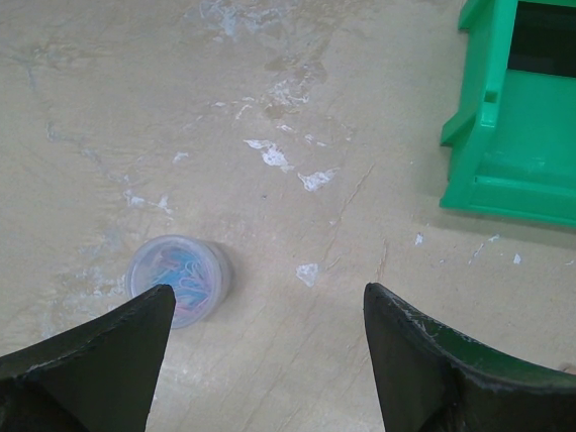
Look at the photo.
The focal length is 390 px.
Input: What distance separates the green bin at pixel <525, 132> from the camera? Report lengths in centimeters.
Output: Roughly 28.8 centimeters.
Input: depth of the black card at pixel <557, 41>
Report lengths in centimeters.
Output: Approximately 29.3 centimeters.
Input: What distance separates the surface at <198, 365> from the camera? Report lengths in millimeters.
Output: The camera is 290 millimeters from the surface at <198, 365>.
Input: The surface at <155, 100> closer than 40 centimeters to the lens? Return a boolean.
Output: True
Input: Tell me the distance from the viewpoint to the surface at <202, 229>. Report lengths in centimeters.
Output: Maybe 30.0 centimeters.
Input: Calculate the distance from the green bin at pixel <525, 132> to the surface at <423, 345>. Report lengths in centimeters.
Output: The distance is about 26.6 centimeters.
